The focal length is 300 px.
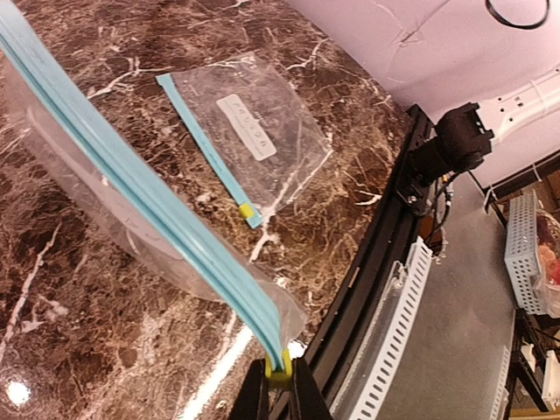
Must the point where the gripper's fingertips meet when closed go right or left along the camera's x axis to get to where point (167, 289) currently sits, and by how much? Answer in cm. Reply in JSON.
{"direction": "left", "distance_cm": 8.8}

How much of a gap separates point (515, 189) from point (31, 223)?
0.856m

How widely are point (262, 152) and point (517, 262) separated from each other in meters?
0.598

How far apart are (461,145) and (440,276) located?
199mm

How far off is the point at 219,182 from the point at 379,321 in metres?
0.237

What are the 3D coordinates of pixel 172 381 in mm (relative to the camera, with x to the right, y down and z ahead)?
(-79, 136, 204)

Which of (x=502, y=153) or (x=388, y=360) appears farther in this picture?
(x=502, y=153)

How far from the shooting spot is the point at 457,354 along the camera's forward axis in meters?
0.369

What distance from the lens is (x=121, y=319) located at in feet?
0.671

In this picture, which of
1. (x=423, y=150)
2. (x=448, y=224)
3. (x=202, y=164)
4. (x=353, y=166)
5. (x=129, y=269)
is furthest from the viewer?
(x=448, y=224)

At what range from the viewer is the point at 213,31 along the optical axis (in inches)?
14.71

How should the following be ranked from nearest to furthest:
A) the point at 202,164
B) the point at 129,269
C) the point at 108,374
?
the point at 108,374
the point at 129,269
the point at 202,164

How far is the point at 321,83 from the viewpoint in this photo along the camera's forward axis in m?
0.440

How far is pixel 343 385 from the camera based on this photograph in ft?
0.881

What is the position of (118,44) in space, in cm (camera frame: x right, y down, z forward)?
(-18.5, -20.2, 29.1)

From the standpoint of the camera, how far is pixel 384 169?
1.416ft

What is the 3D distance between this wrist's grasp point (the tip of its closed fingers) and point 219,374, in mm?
162

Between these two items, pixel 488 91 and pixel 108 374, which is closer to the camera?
pixel 108 374

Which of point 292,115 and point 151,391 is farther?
point 292,115

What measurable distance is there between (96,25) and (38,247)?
0.926 ft

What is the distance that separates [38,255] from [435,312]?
0.474 m

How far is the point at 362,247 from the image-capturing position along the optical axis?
35.1 cm

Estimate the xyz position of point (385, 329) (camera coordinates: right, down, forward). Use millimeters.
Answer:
(134, 139, 319)

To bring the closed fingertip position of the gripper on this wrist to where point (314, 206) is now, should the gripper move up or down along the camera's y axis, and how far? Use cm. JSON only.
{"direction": "up", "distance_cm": 6.0}

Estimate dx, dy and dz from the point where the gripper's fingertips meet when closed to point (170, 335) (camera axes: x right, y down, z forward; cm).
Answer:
(-8.4, 4.6, 12.6)

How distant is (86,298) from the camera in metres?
0.196

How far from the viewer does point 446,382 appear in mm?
339
